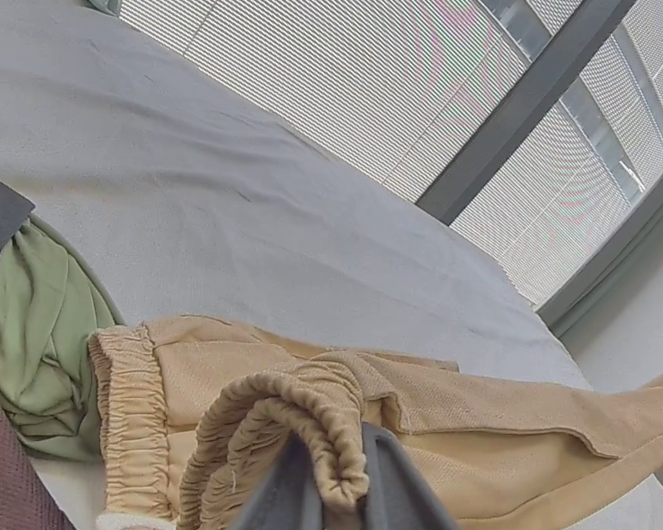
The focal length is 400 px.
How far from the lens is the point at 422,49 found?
1.16m

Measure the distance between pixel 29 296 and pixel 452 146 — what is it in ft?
4.88

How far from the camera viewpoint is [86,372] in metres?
0.19

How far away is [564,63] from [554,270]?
105.1cm

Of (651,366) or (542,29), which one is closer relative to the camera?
(542,29)

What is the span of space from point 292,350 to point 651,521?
82.7 cm

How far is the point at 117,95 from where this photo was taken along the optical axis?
0.49 meters

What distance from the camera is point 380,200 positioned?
3.559ft

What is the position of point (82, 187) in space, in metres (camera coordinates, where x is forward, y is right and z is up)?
(0.318, -0.225, 0.066)

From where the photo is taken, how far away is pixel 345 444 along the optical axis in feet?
0.23

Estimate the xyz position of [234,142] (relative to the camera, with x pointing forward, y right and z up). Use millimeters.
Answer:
(673, -173, 216)

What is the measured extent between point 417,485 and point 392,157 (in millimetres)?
1415

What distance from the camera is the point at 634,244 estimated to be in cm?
168.6

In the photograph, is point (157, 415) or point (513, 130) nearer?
point (157, 415)

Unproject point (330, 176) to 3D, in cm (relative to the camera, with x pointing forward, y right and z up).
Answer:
(92.9, -0.2, 21.1)

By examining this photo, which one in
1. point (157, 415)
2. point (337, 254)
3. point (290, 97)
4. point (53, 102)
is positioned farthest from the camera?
point (290, 97)

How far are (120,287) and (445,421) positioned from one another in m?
0.26

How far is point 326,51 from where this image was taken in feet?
3.58

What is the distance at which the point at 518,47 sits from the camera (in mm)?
1234

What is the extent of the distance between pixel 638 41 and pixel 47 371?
2.01m

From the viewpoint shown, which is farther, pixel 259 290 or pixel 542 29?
pixel 542 29

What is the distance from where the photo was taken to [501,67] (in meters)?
1.28

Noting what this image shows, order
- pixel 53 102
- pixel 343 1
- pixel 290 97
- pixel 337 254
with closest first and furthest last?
1. pixel 53 102
2. pixel 337 254
3. pixel 343 1
4. pixel 290 97
